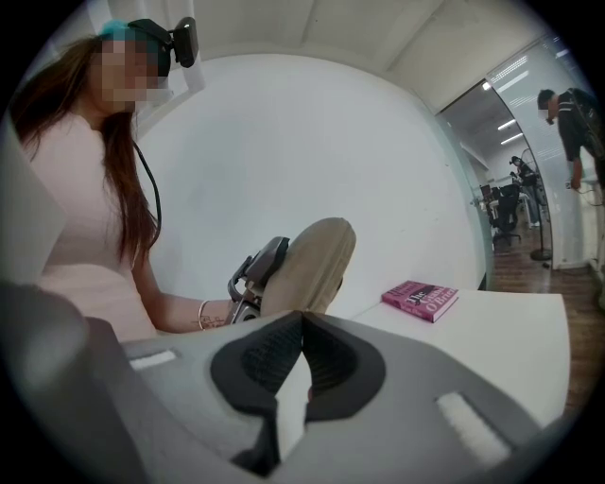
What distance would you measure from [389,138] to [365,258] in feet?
2.719

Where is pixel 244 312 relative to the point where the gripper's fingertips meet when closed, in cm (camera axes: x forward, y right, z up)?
(6.5, -7.2, -4.2)

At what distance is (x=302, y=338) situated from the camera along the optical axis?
0.326ft

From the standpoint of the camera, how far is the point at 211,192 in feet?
1.409

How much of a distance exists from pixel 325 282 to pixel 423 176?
3.715 feet

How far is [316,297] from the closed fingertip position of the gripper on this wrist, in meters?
0.026

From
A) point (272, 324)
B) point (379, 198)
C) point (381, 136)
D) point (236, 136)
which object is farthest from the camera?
point (381, 136)

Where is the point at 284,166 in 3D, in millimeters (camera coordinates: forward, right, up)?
(507, -74, 285)

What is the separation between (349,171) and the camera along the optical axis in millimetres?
580

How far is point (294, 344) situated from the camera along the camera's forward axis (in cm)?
9.4

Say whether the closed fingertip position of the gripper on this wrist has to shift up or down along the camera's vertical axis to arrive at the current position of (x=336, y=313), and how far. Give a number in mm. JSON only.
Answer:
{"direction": "down", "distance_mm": 204}

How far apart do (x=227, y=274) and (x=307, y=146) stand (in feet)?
1.945

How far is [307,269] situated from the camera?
129mm

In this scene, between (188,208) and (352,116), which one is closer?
(188,208)

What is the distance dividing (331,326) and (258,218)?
0.429m

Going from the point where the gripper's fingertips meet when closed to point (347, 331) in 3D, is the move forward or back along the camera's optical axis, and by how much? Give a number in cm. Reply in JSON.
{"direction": "back", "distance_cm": 3.1}

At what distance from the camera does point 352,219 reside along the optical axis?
54.2 cm

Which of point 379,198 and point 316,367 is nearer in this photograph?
point 316,367

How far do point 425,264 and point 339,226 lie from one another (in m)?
0.794

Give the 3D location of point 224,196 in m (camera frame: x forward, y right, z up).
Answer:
(0.439, -0.269, 0.154)

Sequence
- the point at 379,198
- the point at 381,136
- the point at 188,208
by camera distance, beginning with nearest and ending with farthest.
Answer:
the point at 188,208 < the point at 379,198 < the point at 381,136

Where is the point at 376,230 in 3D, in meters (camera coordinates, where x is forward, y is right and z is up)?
(0.566, 0.311, 0.047)

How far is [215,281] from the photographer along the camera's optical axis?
0.398 m

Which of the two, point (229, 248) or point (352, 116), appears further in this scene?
point (352, 116)

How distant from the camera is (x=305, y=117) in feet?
1.905

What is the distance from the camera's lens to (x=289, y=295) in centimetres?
12.6

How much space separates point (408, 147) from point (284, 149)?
918mm
